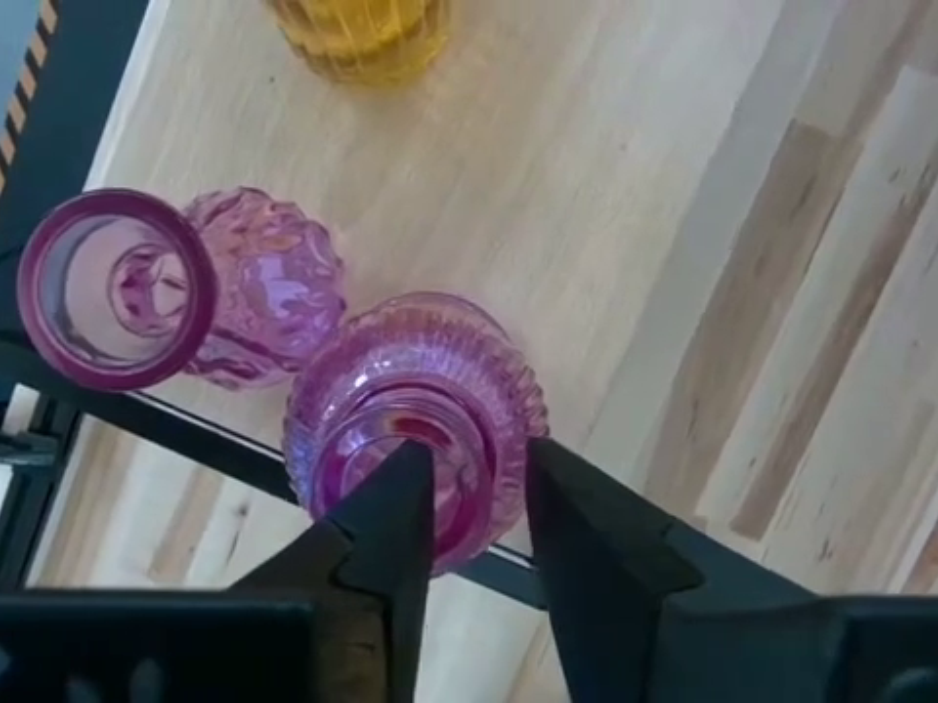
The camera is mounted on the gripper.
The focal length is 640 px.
If the camera may only move in a straight line, which of the pink vase at 176,313 or the yellow vase at 368,40 is the longer trip to bump?
Options: the pink vase | the yellow vase
Answer: the yellow vase
If y counts upward from the bottom of the image, does min(y of the pink vase at 176,313, y of the yellow vase at 368,40) equal the y of the pink vase at 176,313?
Options: no | yes
Answer: yes
Would the horizontal pixel coordinate of the centre be smaller than that of the pink vase at 176,313?
Options: no | yes
Answer: no
Tap the pink vase at 176,313 on its right side, camera view. Does the pink vase at 176,313 end up farther or closer, relative to the yellow vase at 368,40?
Options: farther | closer
Answer: farther
Suppose the image is mirrored top-to-bottom; is the yellow vase at 368,40 then positioned lower in it than the pink vase at 176,313?
Options: no | yes
Answer: yes
